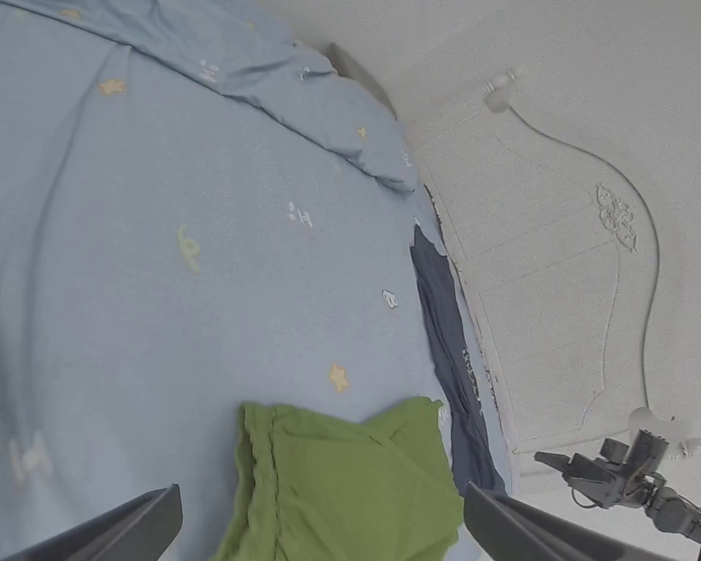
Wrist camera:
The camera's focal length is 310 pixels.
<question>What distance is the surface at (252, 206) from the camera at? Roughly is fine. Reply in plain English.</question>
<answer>Relative to the camera, the surface at (252, 206) sits at a depth of 39cm.</answer>
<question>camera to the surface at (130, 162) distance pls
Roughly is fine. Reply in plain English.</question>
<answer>Looking through the camera, the surface at (130, 162) is about 27cm away.</answer>
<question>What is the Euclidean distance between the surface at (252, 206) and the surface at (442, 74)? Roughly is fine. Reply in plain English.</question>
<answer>The surface at (252, 206) and the surface at (442, 74) sit about 146cm from each other.</answer>
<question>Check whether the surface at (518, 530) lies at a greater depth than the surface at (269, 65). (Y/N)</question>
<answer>N</answer>
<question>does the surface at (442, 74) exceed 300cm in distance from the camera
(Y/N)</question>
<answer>N</answer>
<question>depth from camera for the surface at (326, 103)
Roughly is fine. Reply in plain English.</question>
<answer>The distance between the lens and the surface at (326, 103) is 63cm.</answer>
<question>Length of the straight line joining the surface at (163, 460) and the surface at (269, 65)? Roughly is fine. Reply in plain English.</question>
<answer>The distance from the surface at (163, 460) to the surface at (269, 65) is 63cm.</answer>
